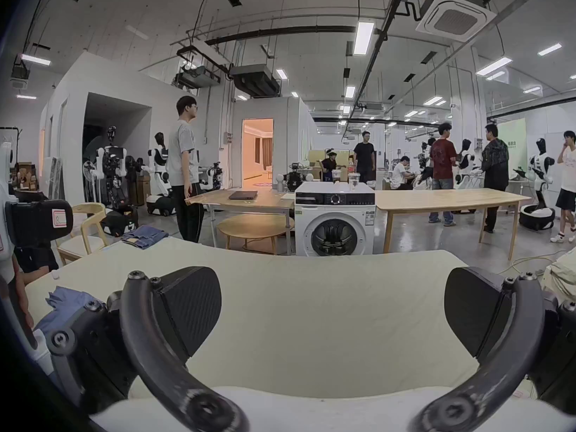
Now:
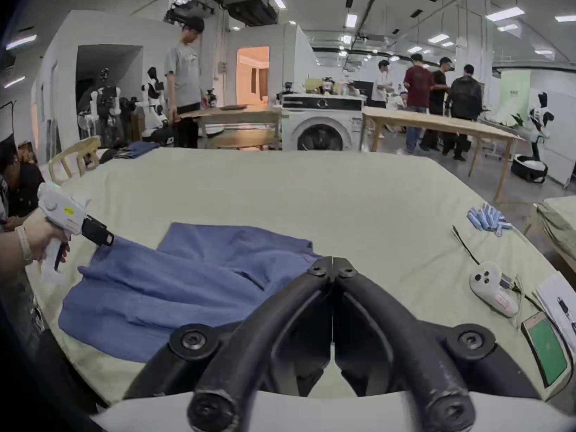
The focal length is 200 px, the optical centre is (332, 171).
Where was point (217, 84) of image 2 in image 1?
[223, 155]
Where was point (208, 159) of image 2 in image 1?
[221, 266]
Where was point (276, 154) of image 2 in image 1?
[292, 261]
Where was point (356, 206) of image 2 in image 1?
[387, 331]
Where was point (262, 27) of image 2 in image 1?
[266, 99]
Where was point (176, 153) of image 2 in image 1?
[186, 248]
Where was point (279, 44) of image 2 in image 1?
[283, 116]
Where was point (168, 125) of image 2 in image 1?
[173, 195]
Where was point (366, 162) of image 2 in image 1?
[387, 268]
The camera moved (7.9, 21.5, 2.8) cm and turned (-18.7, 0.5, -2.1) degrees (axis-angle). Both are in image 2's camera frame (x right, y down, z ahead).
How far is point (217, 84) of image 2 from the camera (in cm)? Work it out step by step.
Same point in image 1: (223, 155)
Lens distortion: too large to triangulate
Depth: about 516.5 cm
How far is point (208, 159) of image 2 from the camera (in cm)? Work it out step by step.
Same point in image 1: (221, 266)
Lens distortion: too large to triangulate
Depth: about 86.3 cm
